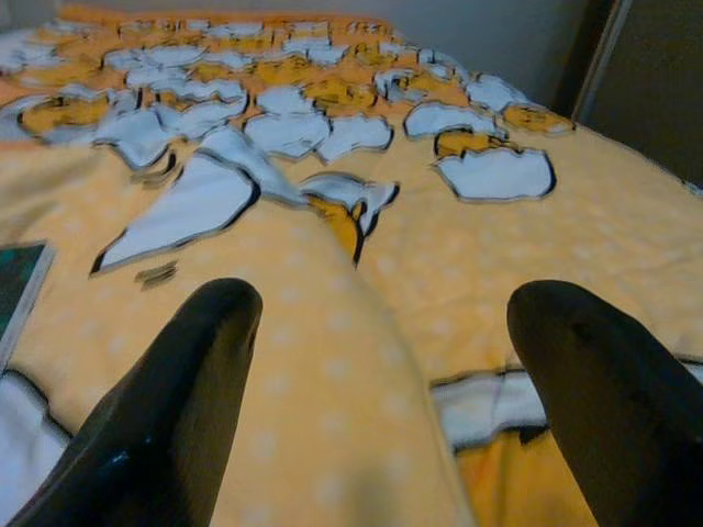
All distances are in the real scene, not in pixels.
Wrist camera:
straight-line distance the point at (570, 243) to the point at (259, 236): 25.0 cm
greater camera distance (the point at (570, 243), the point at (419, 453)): the point at (570, 243)
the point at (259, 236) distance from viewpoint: 27.7 cm
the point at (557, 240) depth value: 36.6 cm
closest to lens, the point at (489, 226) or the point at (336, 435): the point at (336, 435)
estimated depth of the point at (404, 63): 81.0 cm
